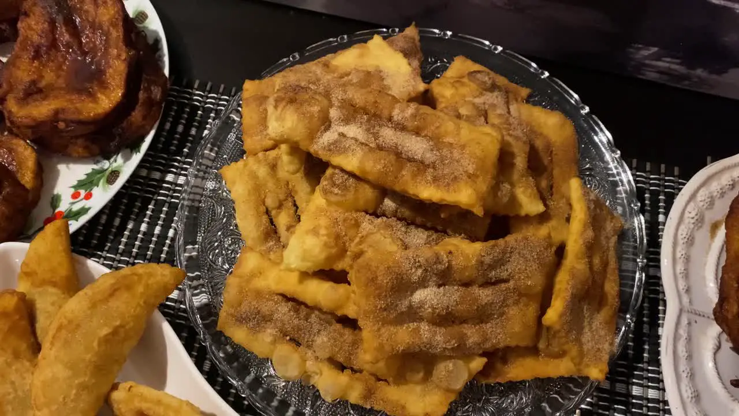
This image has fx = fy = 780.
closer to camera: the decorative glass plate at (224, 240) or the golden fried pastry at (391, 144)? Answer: The golden fried pastry.
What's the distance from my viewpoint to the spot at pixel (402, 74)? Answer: About 51.4 centimetres.
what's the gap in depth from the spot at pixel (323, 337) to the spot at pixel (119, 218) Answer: About 12.4 centimetres.
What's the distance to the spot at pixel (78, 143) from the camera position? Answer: About 58.5 centimetres.
